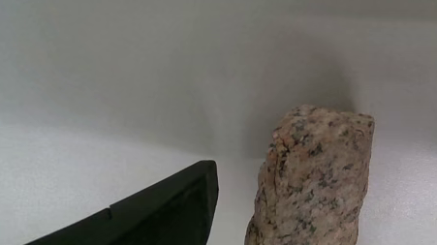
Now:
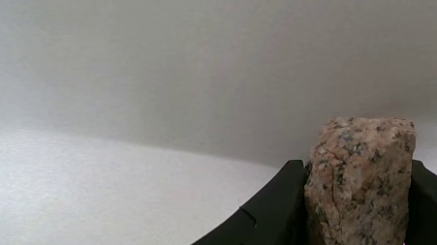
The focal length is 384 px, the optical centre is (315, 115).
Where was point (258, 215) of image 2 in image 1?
on the gripper
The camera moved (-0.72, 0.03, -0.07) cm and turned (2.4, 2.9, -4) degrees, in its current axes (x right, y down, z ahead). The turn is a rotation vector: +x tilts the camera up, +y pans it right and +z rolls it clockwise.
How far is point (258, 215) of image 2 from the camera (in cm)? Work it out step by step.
In image 1: it moves with the camera, so can't triangulate
Depth ~ 7.2 cm
